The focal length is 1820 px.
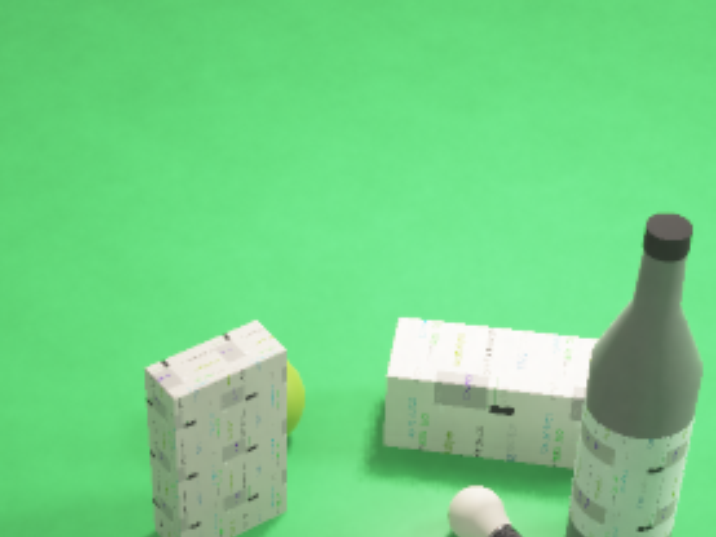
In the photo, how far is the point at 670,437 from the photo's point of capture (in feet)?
4.049

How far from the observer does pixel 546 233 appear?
1.658m

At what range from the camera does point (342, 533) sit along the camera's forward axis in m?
1.359

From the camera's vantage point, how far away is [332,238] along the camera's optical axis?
1.644 m

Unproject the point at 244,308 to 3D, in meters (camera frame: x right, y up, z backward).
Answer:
(-0.098, -0.035, -1.564)

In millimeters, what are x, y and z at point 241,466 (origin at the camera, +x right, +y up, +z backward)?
(-84, -143, -1313)

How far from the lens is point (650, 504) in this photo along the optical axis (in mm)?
1271

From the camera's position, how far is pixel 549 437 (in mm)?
1402

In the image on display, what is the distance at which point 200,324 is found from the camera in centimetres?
154.6

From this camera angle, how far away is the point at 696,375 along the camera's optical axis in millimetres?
1220

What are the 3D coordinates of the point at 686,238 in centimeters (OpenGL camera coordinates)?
(20.7, 1.9, -115.8)

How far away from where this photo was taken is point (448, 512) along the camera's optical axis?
134.5 cm
